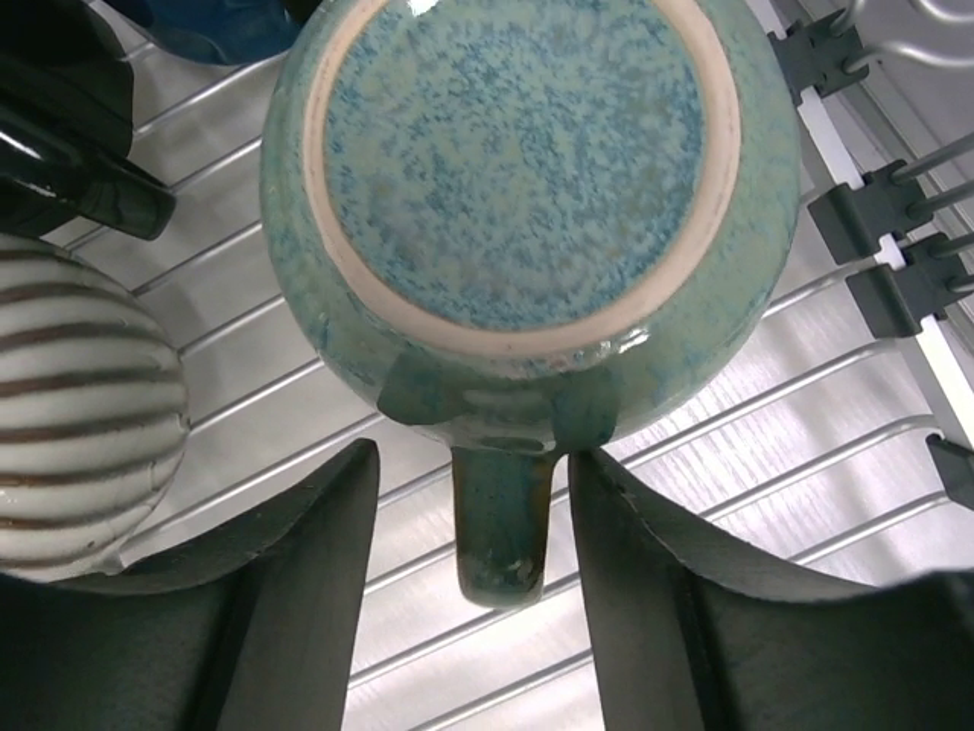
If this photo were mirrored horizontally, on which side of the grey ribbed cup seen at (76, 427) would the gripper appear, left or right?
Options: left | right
left
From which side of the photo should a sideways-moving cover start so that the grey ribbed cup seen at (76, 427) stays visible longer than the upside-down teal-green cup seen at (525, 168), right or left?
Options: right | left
right
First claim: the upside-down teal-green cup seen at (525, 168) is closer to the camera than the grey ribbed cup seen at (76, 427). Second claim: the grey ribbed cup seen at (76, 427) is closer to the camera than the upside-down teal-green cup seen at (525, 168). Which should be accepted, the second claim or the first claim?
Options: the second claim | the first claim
the first claim
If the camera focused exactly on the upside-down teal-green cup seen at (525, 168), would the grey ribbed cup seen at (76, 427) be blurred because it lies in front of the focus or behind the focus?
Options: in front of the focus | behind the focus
behind the focus
